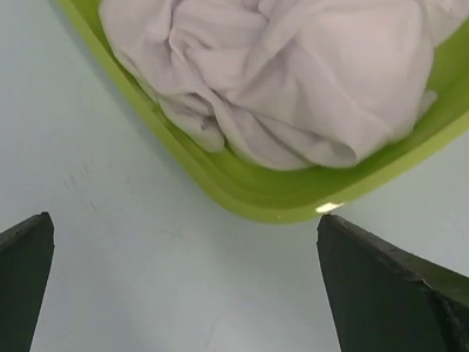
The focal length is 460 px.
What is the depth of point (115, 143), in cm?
36.9
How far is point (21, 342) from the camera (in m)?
0.12
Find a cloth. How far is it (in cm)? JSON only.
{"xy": [280, 18], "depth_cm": 30.2}
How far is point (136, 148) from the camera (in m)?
0.37
